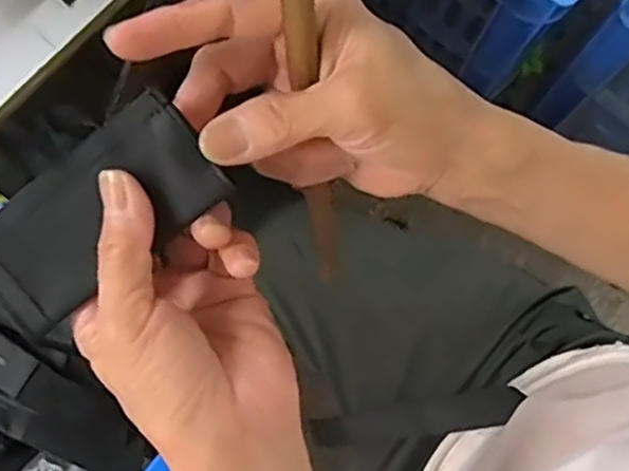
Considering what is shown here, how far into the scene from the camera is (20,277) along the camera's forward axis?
273 millimetres

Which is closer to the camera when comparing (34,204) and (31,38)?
(34,204)

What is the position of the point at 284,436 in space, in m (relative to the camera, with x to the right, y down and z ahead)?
(-0.011, 0.076, 0.266)

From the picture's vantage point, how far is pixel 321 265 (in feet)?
1.840

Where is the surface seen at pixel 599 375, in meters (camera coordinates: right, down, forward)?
(0.163, 0.080, 0.413)

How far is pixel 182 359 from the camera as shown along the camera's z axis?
0.249 metres

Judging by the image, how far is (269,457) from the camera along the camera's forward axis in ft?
0.857

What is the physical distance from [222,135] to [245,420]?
0.105 m

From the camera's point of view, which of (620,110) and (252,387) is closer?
(252,387)

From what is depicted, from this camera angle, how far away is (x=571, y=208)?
31.1 cm

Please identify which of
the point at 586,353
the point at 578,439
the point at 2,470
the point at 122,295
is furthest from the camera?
the point at 2,470

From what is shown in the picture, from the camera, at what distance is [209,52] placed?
0.894 ft

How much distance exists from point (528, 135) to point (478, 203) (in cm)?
3.7

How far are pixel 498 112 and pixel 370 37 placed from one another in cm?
6.4

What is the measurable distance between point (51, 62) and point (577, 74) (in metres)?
0.641

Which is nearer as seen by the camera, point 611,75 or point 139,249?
point 139,249

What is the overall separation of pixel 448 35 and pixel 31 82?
0.651 m

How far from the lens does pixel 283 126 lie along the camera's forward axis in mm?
257

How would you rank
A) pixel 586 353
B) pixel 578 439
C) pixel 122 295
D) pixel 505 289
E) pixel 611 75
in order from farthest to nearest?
pixel 611 75 → pixel 505 289 → pixel 586 353 → pixel 578 439 → pixel 122 295

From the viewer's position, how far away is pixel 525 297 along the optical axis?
0.535 meters

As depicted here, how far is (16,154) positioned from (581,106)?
25.31 inches

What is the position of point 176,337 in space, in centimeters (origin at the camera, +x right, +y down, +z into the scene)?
(-5.0, 3.7, 25.1)

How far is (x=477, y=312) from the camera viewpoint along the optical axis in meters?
0.546
